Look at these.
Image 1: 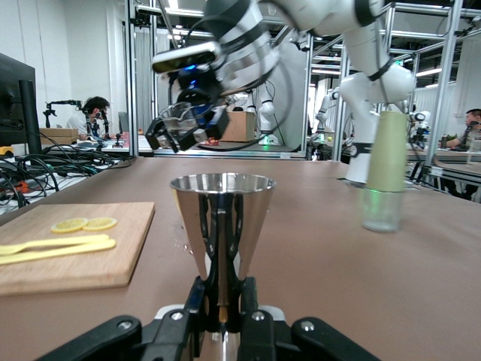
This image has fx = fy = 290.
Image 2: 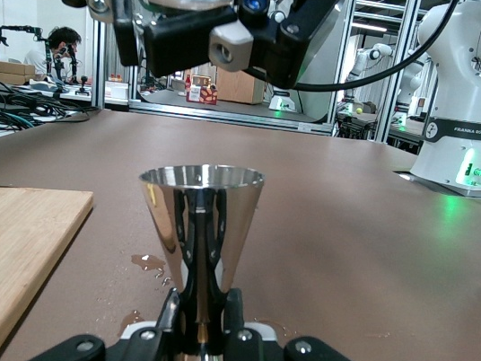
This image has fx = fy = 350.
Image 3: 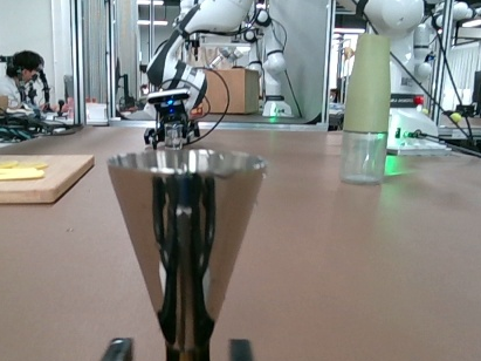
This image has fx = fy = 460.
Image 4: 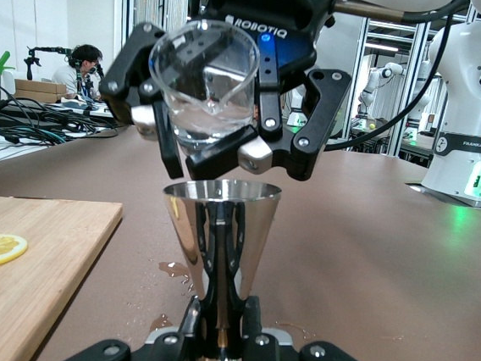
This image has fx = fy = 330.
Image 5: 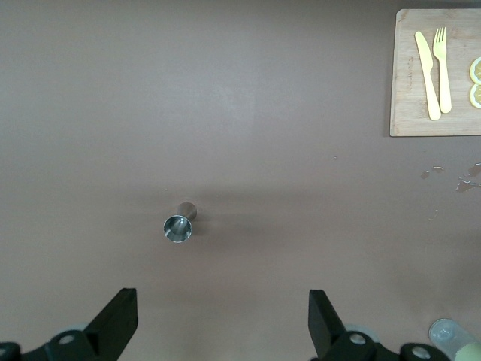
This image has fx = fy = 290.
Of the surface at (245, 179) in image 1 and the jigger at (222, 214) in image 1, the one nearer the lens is the jigger at (222, 214) in image 1.
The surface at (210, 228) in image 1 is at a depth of 0.11 meters.
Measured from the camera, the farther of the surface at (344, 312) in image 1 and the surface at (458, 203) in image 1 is the surface at (458, 203) in image 1.
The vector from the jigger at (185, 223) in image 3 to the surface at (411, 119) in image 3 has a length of 1.17 meters.
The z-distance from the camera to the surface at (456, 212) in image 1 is 0.73 meters.
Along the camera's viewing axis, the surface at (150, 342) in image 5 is 0.65 meters out.
